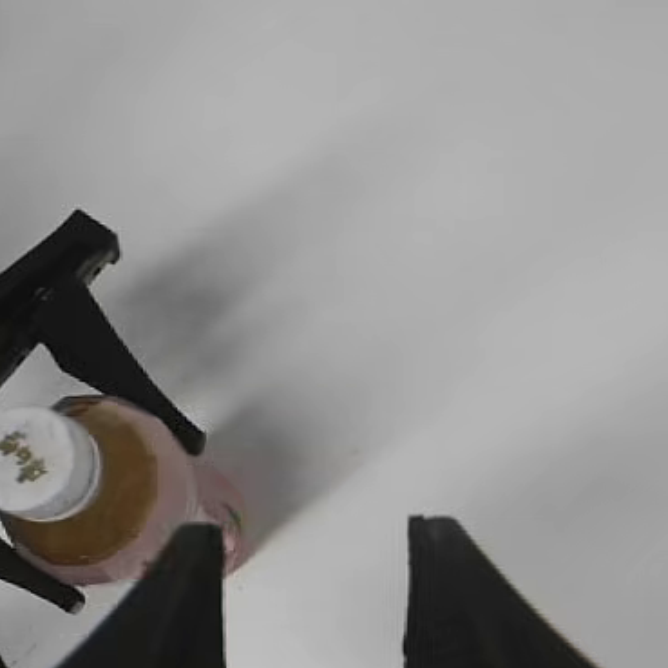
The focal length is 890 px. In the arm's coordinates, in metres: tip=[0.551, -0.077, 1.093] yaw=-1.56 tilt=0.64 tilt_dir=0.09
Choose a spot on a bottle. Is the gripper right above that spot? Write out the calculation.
Bottle: at (131, 489)
Spot straight below the gripper: (340, 592)
Offset right in the picture ≈ -0.062 m
Offset up in the picture ≈ 0.032 m
Picture right, in the arm's axes = (cos(yaw), sin(yaw)) = (cos(-1.56), sin(-1.56)) = (0.011, -1.000)
Picture up, in the arm's axes = (-sin(yaw), cos(yaw)) = (1.000, 0.011)
Move = offset right * picture right + offset up * picture up = -0.062 * (0.011, -1.000) + 0.032 * (1.000, 0.011) = (0.031, 0.062) m
Target = tip + move = (0.551, -0.077) + (0.031, 0.062) = (0.582, -0.015) m
Length of the move = sqrt(0.031^2 + 0.062^2) = 0.069 m
Lined up (within 0.02 m)? 0.069 >= 0.02, so no
